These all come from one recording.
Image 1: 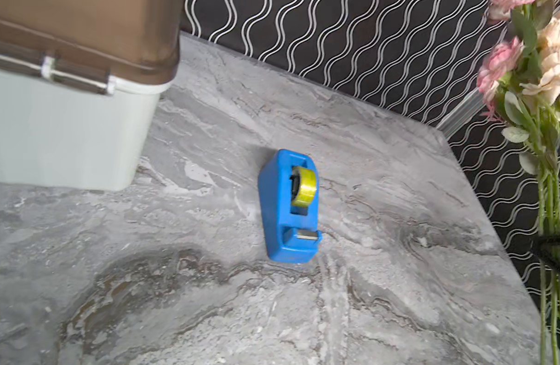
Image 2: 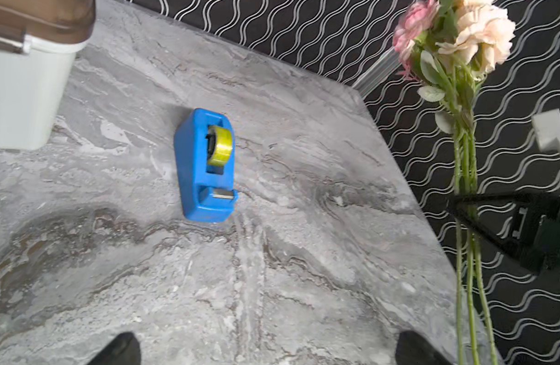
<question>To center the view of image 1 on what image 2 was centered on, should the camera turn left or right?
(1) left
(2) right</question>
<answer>2</answer>
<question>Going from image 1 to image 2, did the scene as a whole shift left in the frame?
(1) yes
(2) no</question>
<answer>1</answer>
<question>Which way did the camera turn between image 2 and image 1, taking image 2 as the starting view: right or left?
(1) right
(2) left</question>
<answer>2</answer>
